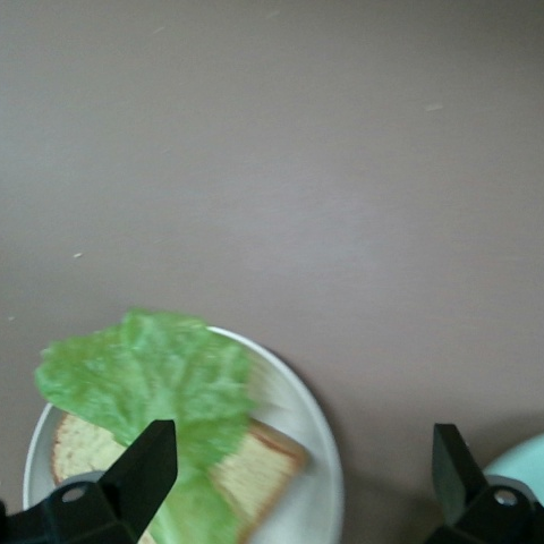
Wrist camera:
<question>Which way, right or left, should the green lettuce leaf near (146, 368) be shifted to be centred horizontally in the image?</question>
<answer>Right</answer>
<question>Up or down in the image: which way must the green lettuce leaf near (146, 368) move to reach the plate near (307, 515)?</question>
<answer>Down</answer>
<question>With the green lettuce leaf near (146, 368) as reference, answer right or left: where is the plate near (307, 515) in the image?</question>
<answer>Right</answer>
